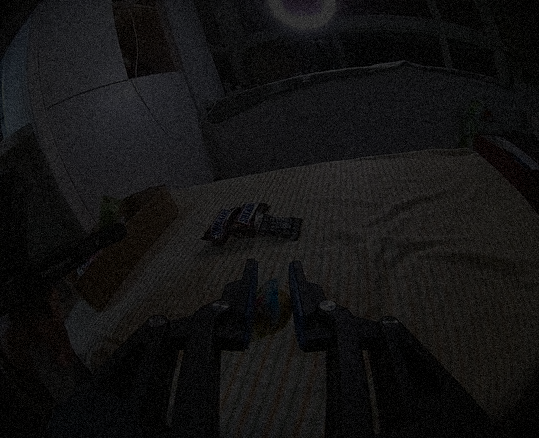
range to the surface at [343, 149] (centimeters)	73.3
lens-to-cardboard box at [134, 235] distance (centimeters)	27.3
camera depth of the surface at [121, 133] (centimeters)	43.8
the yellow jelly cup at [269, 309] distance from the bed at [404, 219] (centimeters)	18.2
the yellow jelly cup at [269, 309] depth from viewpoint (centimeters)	9.8
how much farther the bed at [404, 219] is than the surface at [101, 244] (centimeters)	4.6
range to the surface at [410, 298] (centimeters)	12.3
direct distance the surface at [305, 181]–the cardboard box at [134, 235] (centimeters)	28.9
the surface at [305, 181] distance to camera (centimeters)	33.0
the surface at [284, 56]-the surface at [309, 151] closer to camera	surface at [309, 151]
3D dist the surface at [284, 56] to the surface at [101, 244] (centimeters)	142.9
